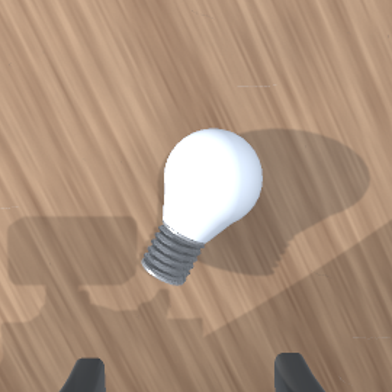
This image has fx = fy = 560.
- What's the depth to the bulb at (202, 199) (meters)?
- Roughly 0.263 meters.
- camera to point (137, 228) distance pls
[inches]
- Roughly 12.4 inches.
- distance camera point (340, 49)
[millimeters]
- Roughly 294 millimeters.
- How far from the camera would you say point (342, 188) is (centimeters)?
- Roughly 30.9 centimeters.
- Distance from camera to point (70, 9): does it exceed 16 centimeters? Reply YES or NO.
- YES.
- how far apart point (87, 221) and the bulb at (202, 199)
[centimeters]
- Roughly 8.3 centimeters.
